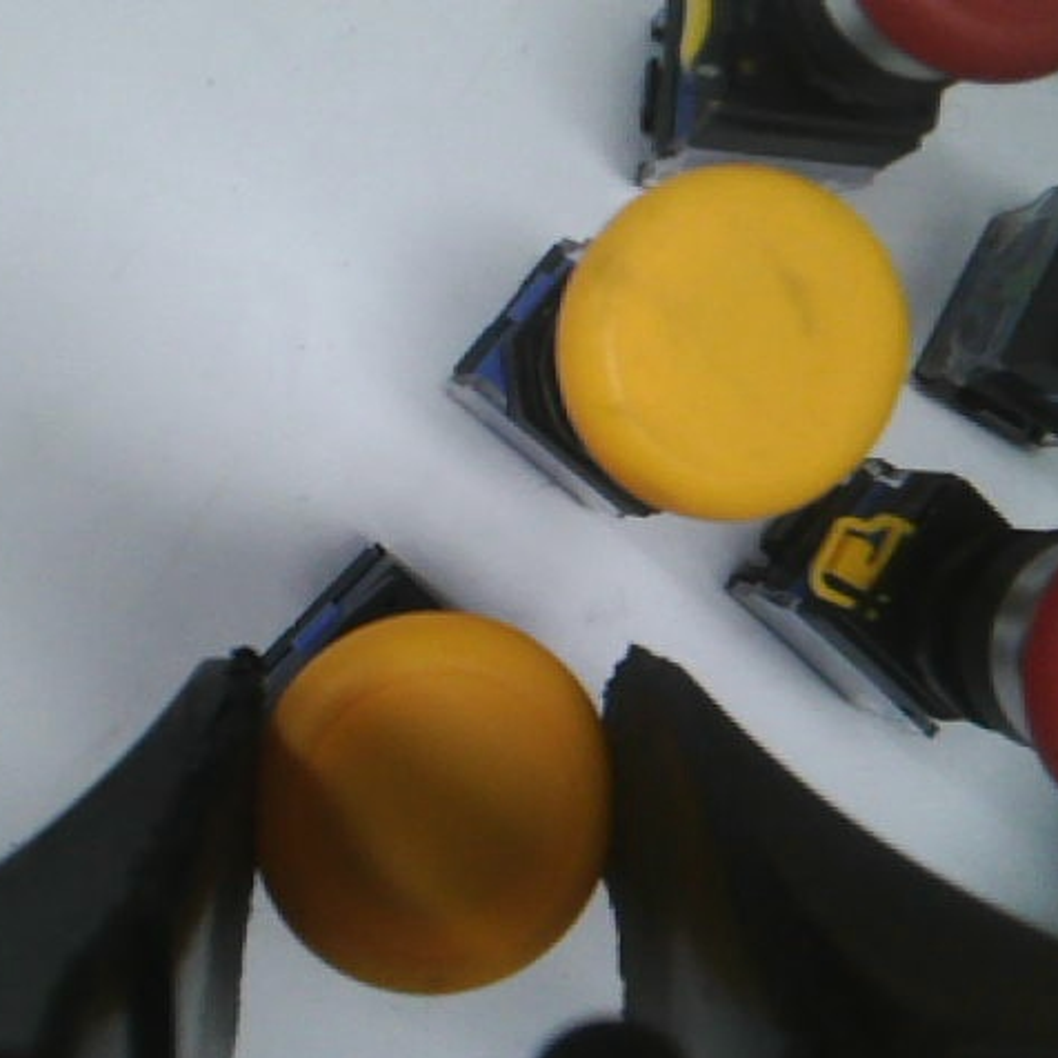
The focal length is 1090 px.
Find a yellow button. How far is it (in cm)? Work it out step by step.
Position in the image: (732, 323)
Endpoints: (606, 471), (859, 218)
Size in the image = √((859 - 606)² + (471 - 218)²) = 358 px
Actual size ≈ 3.8 cm
Distance = focal length × actual size / size in the image = 1090 × 3.8 / 358 = 11.6 cm
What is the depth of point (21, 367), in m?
0.178
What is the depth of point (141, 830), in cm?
8.3
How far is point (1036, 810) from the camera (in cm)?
20.1
